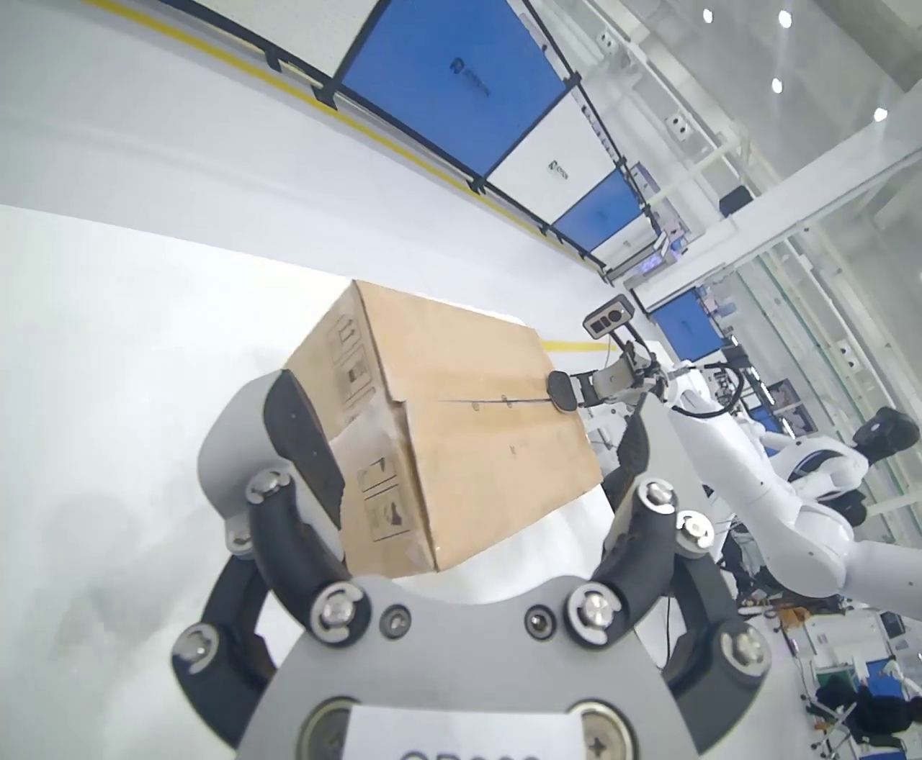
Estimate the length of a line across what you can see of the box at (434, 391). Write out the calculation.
True size ≈ 23.4 cm
Opposite edges: (404, 293), (483, 549)
Size in pixels = √((483 - 404)² + (549 - 293)²) = 268 px
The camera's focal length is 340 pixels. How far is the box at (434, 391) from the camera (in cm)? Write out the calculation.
Depth = focal length · true size / size in pixels = 340 · 23.4 / 268 = 29.7 cm
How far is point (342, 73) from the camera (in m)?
1.88
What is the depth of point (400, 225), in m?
1.95
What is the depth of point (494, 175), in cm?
302.8
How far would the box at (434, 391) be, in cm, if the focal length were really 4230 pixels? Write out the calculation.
Depth = focal length · true size / size in pixels = 4230 · 23.4 / 268 = 369.3 cm
